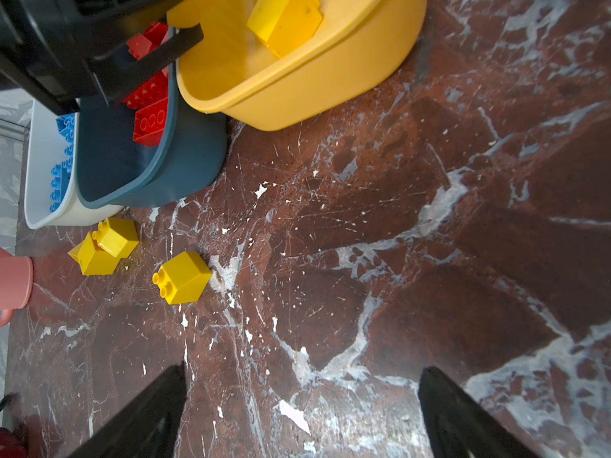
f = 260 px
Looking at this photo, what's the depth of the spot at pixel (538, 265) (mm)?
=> 124
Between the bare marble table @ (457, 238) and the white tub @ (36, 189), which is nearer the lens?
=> bare marble table
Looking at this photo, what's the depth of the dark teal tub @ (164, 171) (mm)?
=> 188
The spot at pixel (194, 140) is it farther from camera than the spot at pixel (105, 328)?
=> no
